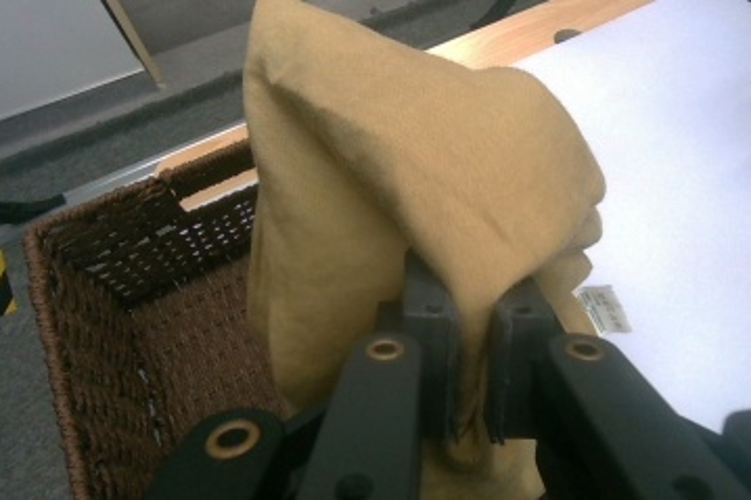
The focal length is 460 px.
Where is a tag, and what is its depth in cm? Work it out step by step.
Position in the image: (603, 308)
Opposite edges: (592, 288), (616, 332)
Apparent size = sqrt((616 - 592)^2 + (332 - 288)^2) = 50 px
Real size ≈ 4.3 cm
Depth = focal length * real size / apparent size = 460 * 4.3 / 50 = 39.6 cm
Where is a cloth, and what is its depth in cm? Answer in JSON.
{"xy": [408, 166], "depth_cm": 8.8}
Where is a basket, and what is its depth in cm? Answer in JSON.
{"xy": [103, 304], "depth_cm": 33.9}
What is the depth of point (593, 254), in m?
0.43
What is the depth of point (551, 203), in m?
0.10
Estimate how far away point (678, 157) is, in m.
0.49
